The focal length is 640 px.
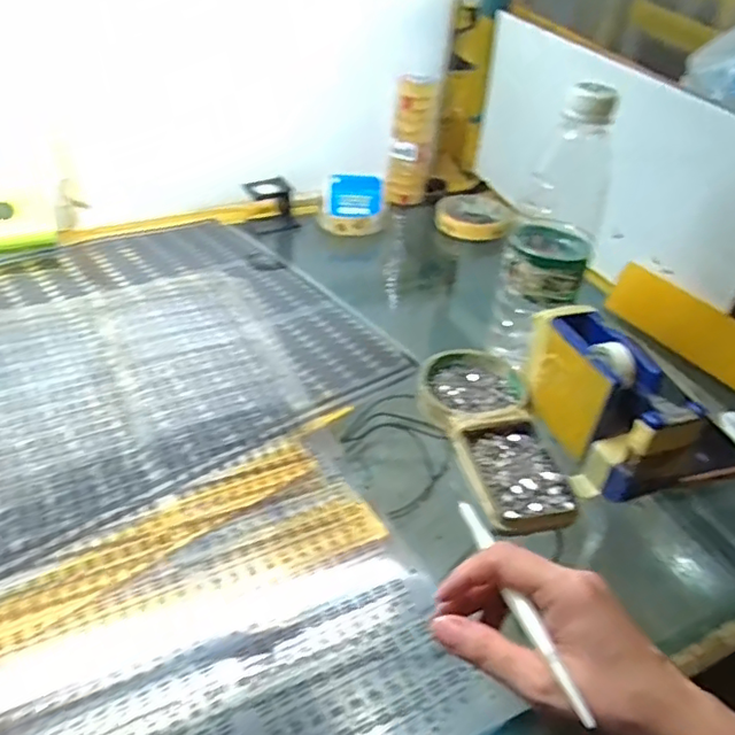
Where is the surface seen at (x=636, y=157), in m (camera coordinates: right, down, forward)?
(0.257, -0.200, 0.612)

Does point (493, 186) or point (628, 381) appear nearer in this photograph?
point (628, 381)

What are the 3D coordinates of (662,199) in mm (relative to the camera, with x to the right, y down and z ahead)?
(276, -158, 602)

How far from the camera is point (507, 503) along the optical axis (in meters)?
0.429

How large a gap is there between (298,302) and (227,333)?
85 mm

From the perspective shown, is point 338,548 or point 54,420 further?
point 54,420

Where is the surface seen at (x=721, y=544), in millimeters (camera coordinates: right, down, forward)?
(353, 177, 639)

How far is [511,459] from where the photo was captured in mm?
459

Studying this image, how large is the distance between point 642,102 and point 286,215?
0.396 meters

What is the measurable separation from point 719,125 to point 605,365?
9.74 inches

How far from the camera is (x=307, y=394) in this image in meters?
0.498

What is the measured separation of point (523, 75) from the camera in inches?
30.06

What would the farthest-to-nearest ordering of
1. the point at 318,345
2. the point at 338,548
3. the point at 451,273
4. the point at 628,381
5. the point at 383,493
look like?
the point at 451,273
the point at 383,493
the point at 318,345
the point at 628,381
the point at 338,548

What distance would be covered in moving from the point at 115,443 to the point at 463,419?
0.248 meters

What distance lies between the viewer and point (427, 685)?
1.076 ft

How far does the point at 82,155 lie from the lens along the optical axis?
3.542 ft

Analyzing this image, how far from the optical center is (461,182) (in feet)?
3.022

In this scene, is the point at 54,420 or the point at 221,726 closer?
the point at 221,726

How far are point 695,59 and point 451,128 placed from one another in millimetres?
316

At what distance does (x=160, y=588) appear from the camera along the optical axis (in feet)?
1.171

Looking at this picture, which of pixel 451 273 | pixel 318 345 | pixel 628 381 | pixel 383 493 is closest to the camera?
pixel 628 381

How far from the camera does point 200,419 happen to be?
47.0 cm

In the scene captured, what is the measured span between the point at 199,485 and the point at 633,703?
0.897 ft
